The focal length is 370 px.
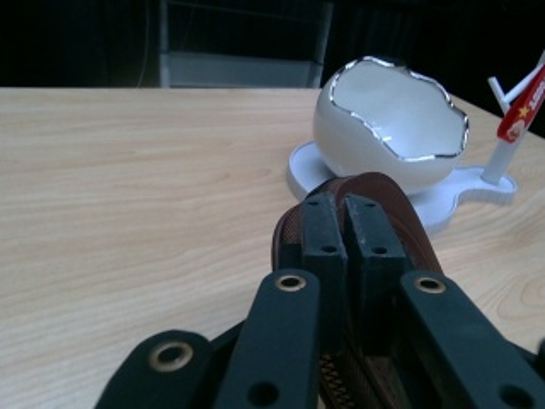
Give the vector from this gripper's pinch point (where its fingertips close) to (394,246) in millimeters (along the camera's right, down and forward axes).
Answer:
(8, 2, -33)

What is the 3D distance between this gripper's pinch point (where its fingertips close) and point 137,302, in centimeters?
15.8

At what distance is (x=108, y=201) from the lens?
298 millimetres

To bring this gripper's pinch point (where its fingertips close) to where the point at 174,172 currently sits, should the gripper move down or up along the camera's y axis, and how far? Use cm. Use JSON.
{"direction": "up", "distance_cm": 3.6}

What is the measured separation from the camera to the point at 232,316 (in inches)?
8.87

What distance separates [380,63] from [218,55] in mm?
1537

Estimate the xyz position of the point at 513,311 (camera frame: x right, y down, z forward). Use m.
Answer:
(0.174, 0.077, 0.253)

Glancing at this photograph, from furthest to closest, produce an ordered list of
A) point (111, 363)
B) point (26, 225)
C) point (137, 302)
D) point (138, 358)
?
point (26, 225) > point (137, 302) > point (111, 363) > point (138, 358)

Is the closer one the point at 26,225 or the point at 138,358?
the point at 138,358

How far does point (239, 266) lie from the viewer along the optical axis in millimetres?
259

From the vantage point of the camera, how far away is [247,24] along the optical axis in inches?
66.32

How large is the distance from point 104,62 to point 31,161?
127.5cm

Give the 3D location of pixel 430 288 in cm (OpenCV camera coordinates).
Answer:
(3.1, 1.7, 7.0)

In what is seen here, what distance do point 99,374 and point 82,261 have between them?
0.269 feet

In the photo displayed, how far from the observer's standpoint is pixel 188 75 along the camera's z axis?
5.607 ft

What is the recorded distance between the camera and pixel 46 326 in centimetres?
20.6

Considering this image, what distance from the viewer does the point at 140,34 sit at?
1.665 metres

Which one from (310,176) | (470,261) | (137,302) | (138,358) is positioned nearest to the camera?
(138,358)

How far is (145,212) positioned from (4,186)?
10.9 centimetres

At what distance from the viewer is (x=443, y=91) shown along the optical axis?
33.9 centimetres

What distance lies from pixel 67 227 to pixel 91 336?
3.81 inches

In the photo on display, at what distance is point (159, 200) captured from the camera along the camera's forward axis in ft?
1.012

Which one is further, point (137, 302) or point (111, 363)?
point (137, 302)

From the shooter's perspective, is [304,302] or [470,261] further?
[470,261]

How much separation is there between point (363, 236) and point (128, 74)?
6.196ft

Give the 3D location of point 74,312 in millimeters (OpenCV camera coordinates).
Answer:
(-110, 60, 215)

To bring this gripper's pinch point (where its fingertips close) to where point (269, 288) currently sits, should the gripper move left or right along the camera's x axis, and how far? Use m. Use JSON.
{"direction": "left", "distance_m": 0.019}
